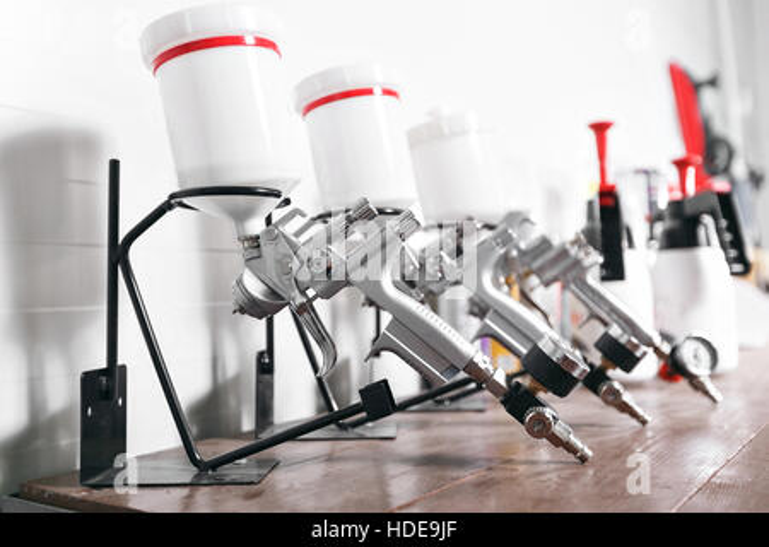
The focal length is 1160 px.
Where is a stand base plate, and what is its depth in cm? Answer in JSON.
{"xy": [180, 474], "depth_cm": 73.7}
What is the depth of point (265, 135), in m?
0.718
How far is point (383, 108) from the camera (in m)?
0.836
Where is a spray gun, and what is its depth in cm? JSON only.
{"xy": [410, 320], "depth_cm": 70.4}
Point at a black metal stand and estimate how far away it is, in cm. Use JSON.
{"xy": [115, 382], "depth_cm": 75.9}
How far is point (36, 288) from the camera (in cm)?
77.7
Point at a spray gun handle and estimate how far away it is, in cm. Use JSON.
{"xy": [520, 320], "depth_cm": 83.8}
